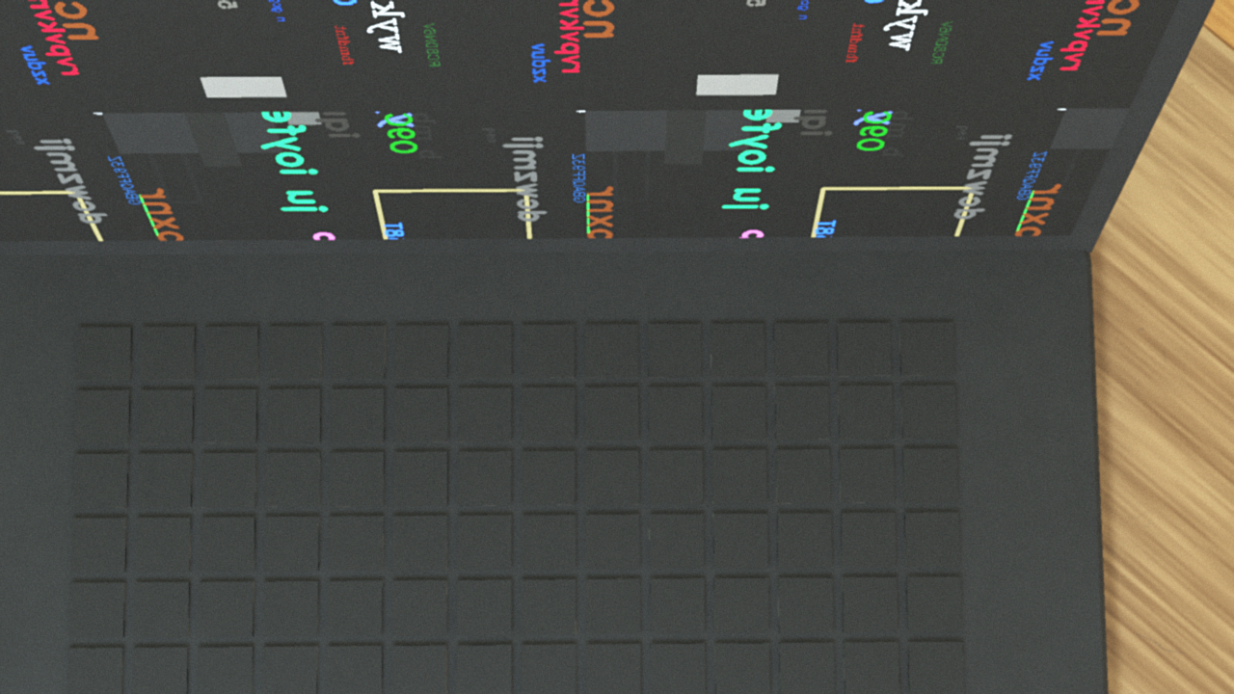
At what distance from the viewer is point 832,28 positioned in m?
0.429

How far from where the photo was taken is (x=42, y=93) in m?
0.450

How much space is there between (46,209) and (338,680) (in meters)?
0.161

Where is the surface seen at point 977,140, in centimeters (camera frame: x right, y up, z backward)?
(9.8, 5.6, -47.3)

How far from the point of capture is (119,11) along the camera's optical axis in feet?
1.378

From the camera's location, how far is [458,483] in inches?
20.34

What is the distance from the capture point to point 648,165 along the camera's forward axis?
1.584 ft

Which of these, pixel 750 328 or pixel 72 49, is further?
pixel 750 328

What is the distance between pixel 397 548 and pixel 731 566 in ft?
0.324

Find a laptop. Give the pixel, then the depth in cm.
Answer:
(560,342), 52.2 cm

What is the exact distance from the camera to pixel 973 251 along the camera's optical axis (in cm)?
52.7

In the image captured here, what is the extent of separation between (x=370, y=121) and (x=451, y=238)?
6.3cm

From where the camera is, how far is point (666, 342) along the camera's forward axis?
20.55 inches

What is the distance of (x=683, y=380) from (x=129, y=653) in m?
0.182

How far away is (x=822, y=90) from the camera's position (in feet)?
1.482

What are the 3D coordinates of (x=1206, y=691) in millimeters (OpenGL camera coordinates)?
(178, -104, -524)

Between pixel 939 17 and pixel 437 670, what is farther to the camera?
pixel 437 670
